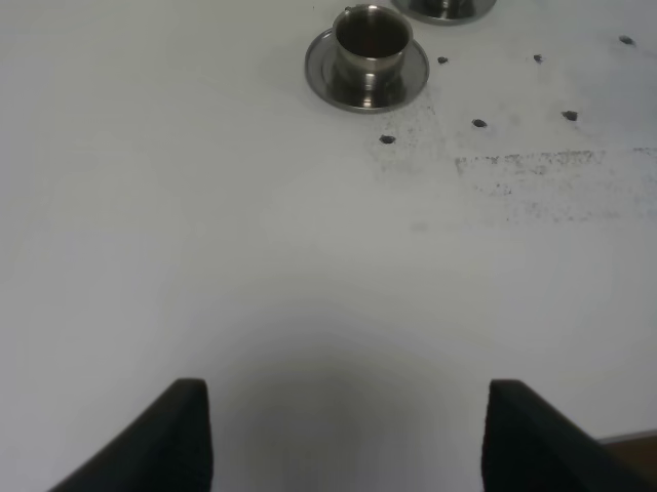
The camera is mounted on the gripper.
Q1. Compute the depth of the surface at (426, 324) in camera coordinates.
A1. That's 0.371 m.

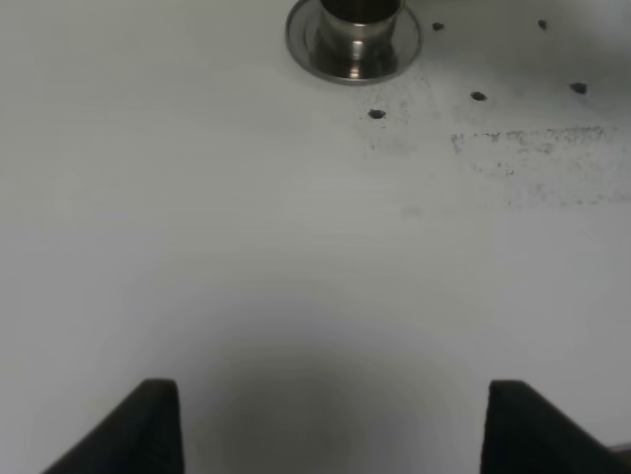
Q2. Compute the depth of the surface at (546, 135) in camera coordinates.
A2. That's 0.445 m.

